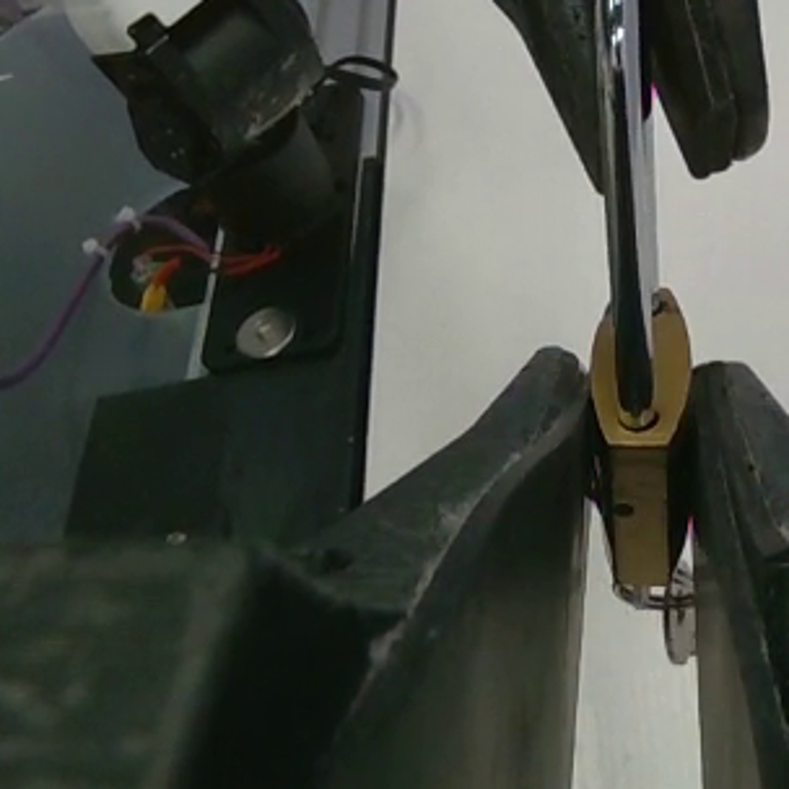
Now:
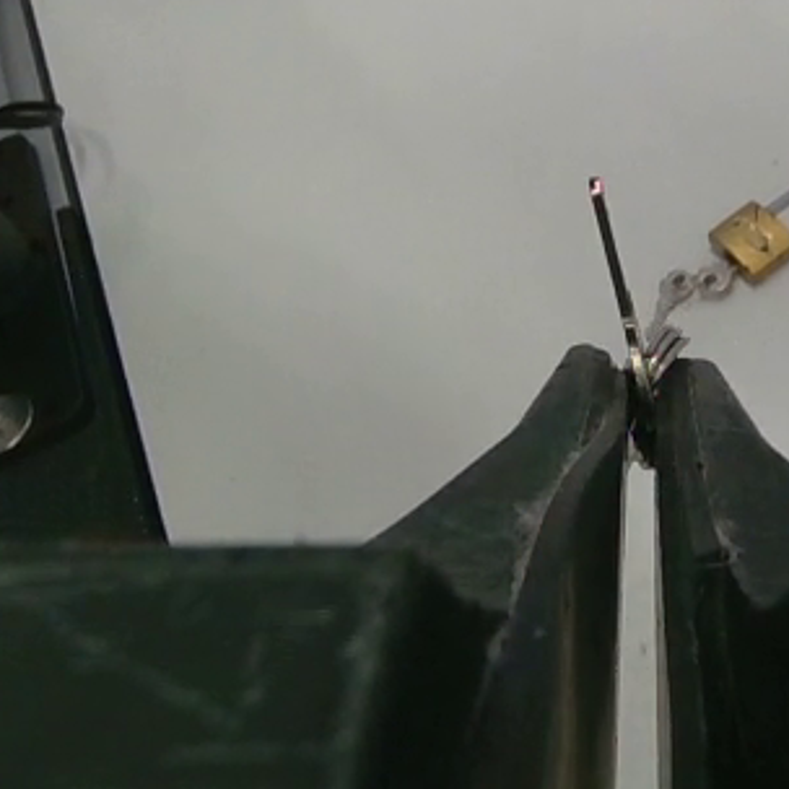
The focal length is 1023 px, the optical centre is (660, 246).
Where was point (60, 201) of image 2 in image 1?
[369, 150]
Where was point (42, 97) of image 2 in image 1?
[382, 58]
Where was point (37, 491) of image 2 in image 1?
[276, 401]
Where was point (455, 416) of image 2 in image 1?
hidden
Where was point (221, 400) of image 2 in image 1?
[445, 377]
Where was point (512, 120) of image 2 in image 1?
[779, 203]
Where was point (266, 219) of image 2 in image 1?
[532, 224]
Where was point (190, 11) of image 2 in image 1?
hidden
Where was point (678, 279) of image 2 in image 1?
out of view
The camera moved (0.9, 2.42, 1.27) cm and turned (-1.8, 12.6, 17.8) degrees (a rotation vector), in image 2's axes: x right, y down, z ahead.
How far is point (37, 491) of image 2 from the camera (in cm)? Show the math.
Match in image 1: (276, 401)
Lens distortion: too large to triangulate
Estimated depth ≈ 42.1 cm
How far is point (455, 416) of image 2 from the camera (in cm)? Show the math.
Match in image 1: hidden, so can't triangulate
Estimated depth ≈ 41.5 cm
